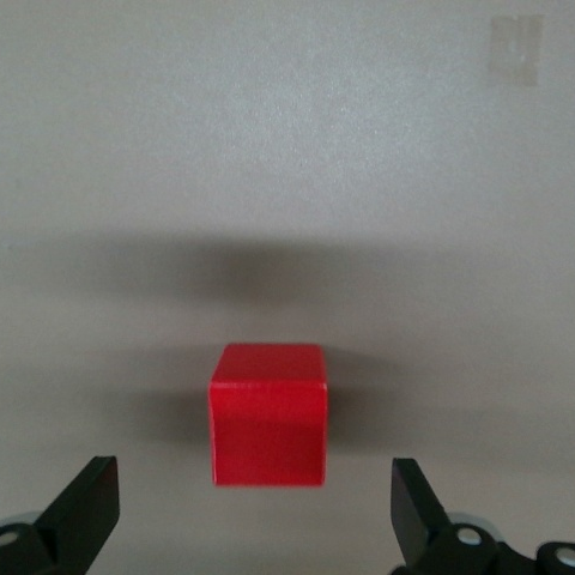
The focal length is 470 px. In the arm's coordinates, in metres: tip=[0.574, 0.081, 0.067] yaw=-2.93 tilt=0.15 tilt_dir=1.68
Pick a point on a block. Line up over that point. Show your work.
Block: at (268, 413)
Going straight down, the gripper lands at: (261, 426)
Error right in the image: about 0.003 m
Error up in the image: about 0.005 m
Image right, in the arm's axes = (cos(yaw), sin(yaw)) = (cos(-2.93), sin(-2.93)) = (-0.978, -0.210)
Image up, in the arm's axes = (-sin(yaw), cos(yaw)) = (0.210, -0.978)
Move = error right * image right + error up * image up = 0.003 * (-0.978, -0.210) + 0.005 * (0.210, -0.978) = (-0.002, -0.006) m
Target = tip + move = (0.574, 0.081) + (-0.002, -0.006) = (0.572, 0.075) m
Distance to move = sqrt((-0.002)^2 + (-0.006)^2) = 0.006 m
Already lined up (within 0.02 m)? 0.006 < 0.02, so yes
